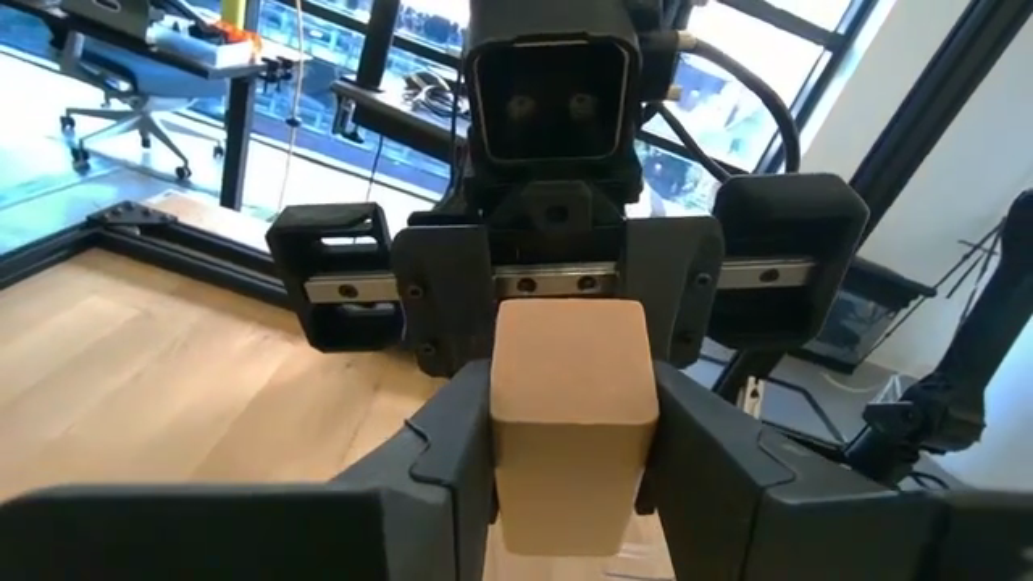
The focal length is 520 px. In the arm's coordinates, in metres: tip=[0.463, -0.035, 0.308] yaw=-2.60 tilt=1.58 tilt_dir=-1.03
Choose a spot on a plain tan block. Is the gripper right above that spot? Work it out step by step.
Plain tan block: pixel (573, 372)
Where the gripper would land: (569, 386)
Offset right in the image ≈ -0.003 m
Offset up in the image ≈ -0.013 m (as if seen from straight overhead; perspective puts the point's pixel above the landing spot)
Image right, in the arm's axes = (cos(yaw), sin(yaw)) = (cos(-2.60), sin(-2.60)) = (-0.857, -0.516)
Image up, in the arm's axes = (-sin(yaw), cos(yaw)) = (0.516, -0.857)
Move = offset right * image right + offset up * image up = -0.003 * (-0.857, -0.516) + (-0.013) * (0.516, -0.857) = (-0.004, 0.013) m
Target = tip + move = (0.463, -0.035) + (-0.004, 0.013) = (0.459, -0.022) m
Distance to move = sqrt((-0.004)^2 + 0.013^2) = 0.014 m
Lined up (within 0.02 m)? 0.014 < 0.02, so yes
